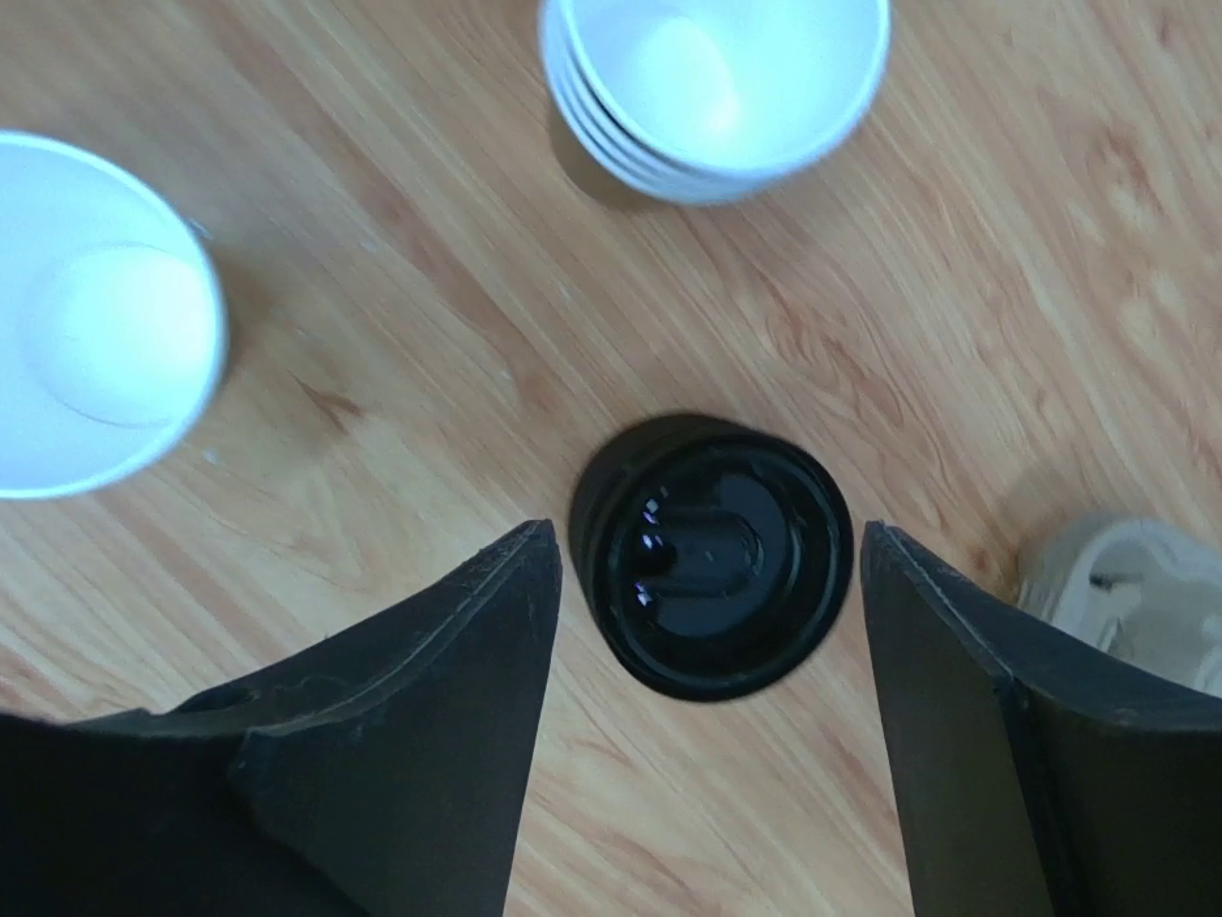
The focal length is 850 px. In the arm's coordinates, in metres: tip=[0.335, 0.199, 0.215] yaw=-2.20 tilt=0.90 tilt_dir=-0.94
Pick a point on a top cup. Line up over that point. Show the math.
Top cup: at (731, 63)
Where the gripper would land: (542, 469)
Gap right in the image ≈ 0.061 m
Gap up in the image ≈ 0.146 m
Image right, in the arm's axes = (cos(yaw), sin(yaw)) = (cos(-2.20), sin(-2.20)) = (-0.589, -0.808)
Image up, in the arm's axes = (-sin(yaw), cos(yaw)) = (0.808, -0.589)
Move = gap right * image right + gap up * image up = 0.061 * (-0.589, -0.808) + 0.146 * (0.808, -0.589) = (0.082, -0.135) m
Goal = tip + move = (0.335, 0.199) + (0.082, -0.135) = (0.417, 0.064) m
Length of the move = sqrt(0.082^2 + (-0.135)^2) = 0.158 m
Lined up before the move (within 0.02 m)? 0.158 >= 0.02, so no
